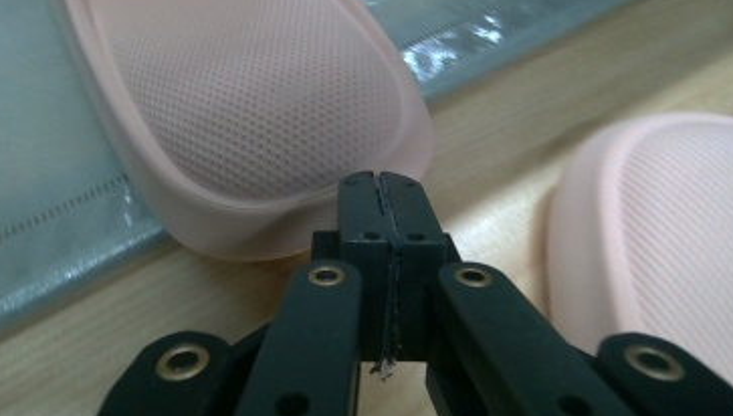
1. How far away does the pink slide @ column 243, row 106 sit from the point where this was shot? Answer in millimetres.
Around 121mm
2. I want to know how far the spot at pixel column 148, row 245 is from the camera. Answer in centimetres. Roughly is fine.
Around 13cm
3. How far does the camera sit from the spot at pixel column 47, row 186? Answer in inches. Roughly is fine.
Around 6in
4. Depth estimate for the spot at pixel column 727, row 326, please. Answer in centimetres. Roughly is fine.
Around 11cm
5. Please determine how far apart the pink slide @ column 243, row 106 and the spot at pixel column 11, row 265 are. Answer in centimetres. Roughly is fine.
Around 9cm
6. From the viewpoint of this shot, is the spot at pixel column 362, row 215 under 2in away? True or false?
False
